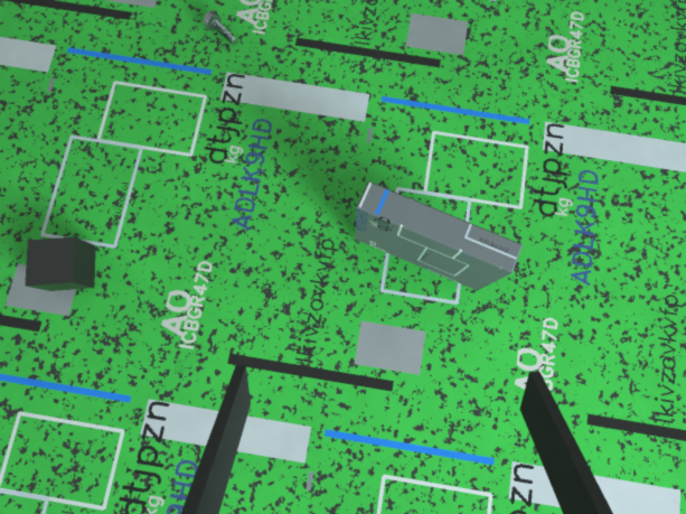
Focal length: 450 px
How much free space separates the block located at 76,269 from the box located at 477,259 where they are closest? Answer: ~164 mm
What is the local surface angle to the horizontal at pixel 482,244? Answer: ~0 degrees
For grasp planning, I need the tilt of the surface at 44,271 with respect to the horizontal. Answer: ~0 degrees
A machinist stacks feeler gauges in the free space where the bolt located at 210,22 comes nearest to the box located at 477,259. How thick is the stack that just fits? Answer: ~150 mm
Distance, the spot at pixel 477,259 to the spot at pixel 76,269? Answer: ~227 mm
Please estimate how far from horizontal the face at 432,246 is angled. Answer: ~90 degrees
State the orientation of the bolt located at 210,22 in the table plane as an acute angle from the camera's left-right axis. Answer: ~46 degrees
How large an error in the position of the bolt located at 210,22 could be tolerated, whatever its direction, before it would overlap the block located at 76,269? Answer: ~160 mm
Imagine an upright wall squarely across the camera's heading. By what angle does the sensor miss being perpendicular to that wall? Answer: ~12 degrees
